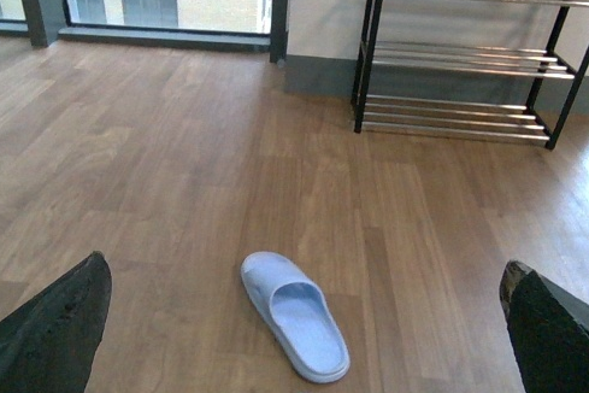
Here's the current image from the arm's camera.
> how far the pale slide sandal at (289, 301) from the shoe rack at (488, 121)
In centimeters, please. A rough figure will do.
90 centimetres
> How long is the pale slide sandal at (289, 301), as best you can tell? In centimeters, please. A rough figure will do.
23 centimetres
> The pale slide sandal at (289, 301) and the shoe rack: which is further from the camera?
the shoe rack
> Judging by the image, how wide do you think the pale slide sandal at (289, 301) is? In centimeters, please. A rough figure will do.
9 centimetres
